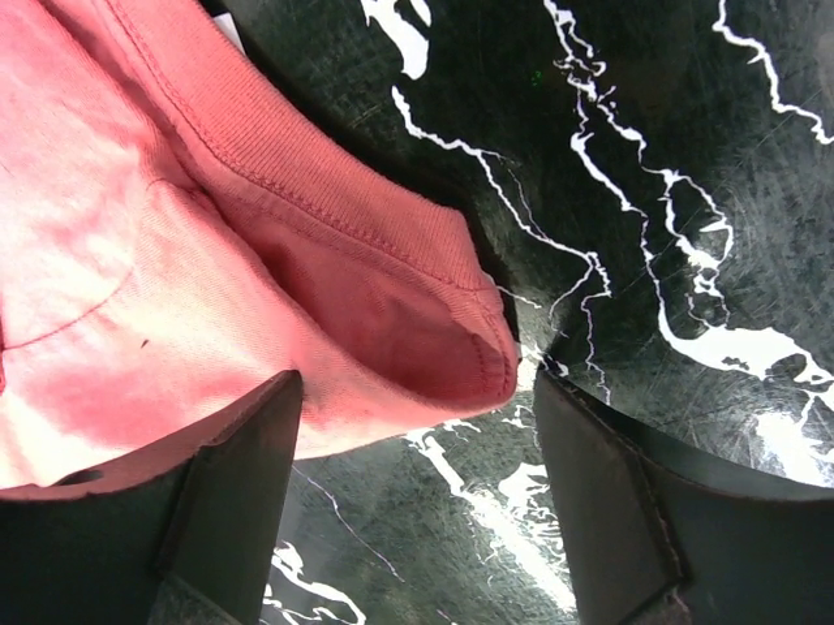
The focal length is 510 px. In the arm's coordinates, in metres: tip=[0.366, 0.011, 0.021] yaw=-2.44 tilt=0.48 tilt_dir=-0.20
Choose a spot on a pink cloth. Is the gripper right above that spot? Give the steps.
Pink cloth: at (201, 248)
Going straight down, the gripper lands at: (416, 384)
Error right in the image ≈ -0.055 m
Error up in the image ≈ 0.040 m
Image right, in the arm's axes = (cos(yaw), sin(yaw)) = (cos(-2.44), sin(-2.44)) = (-0.764, -0.645)
Image up, in the arm's axes = (-sin(yaw), cos(yaw)) = (0.645, -0.764)
Move = error right × image right + error up × image up = -0.055 × (-0.764, -0.645) + 0.040 × (0.645, -0.764) = (0.068, 0.005) m
New position = tip + move = (0.366, 0.011) + (0.068, 0.005) = (0.434, 0.016) m
Distance to move = √(0.068² + 0.005²) = 0.068 m
Lined up (within 0.02 m)? 0.068 ≥ 0.02, so no
